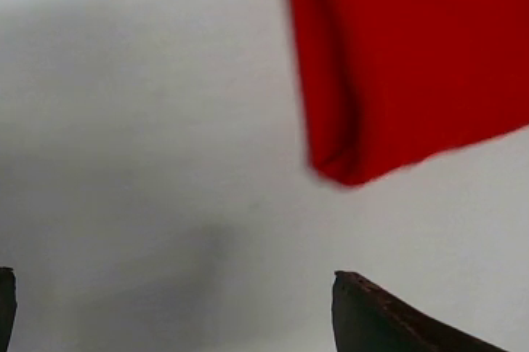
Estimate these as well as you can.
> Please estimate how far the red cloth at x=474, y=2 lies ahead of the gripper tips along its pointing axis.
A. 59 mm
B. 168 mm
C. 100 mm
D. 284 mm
C
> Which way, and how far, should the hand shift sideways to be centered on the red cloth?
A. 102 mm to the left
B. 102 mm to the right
B
